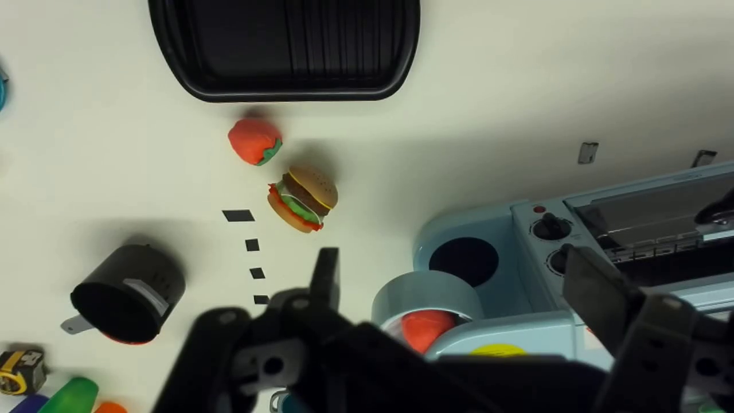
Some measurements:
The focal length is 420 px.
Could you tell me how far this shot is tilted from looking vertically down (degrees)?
32 deg.
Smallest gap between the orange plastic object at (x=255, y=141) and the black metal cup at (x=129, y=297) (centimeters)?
22.0 centimetres.
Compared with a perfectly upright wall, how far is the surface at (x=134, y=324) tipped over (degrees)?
86 deg.
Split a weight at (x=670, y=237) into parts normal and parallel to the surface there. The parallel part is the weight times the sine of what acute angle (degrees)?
21 deg.
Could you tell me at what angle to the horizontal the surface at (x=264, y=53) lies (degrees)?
2 deg.
